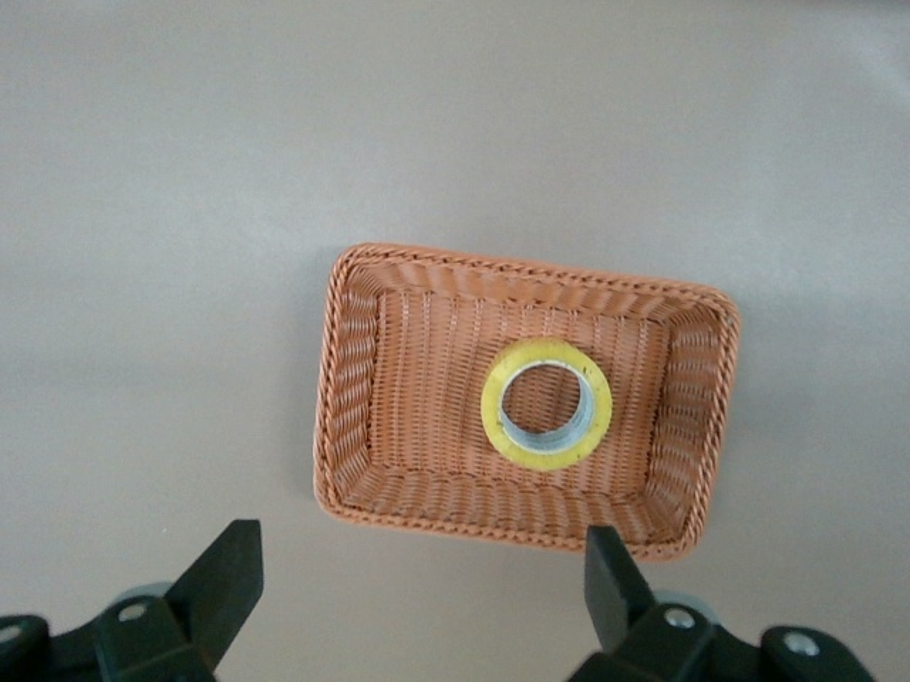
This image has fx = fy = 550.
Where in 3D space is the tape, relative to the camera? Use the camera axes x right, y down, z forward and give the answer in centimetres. (7.8, 9.2, 48.6)
